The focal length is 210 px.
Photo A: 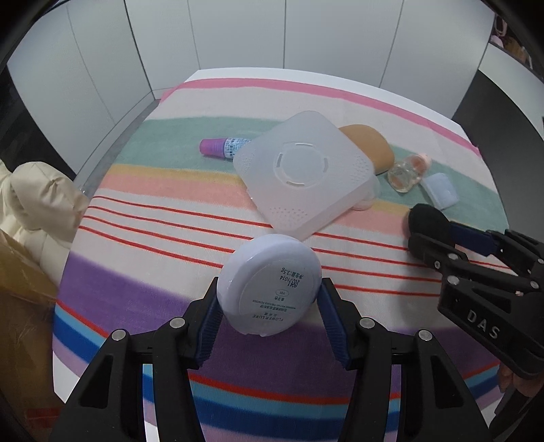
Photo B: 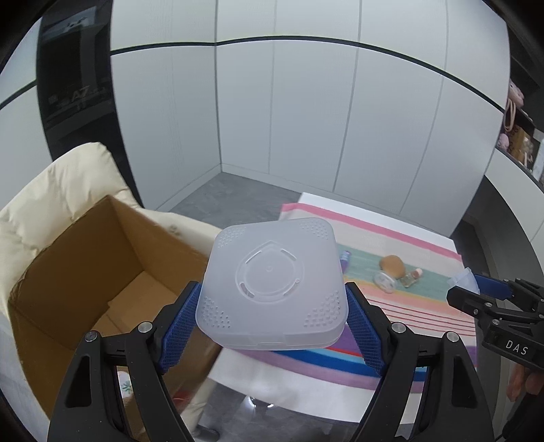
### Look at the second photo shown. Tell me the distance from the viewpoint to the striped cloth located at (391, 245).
473 mm

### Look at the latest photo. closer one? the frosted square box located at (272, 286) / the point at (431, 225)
the frosted square box located at (272, 286)

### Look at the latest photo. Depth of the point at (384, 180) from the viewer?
1084 mm

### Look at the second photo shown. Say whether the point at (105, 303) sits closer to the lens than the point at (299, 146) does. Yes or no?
yes

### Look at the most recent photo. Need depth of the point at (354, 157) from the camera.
1094 mm

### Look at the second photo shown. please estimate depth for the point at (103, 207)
277 mm

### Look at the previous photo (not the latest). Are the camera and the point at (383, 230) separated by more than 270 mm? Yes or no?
no

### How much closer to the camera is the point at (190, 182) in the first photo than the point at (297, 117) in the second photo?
925 mm

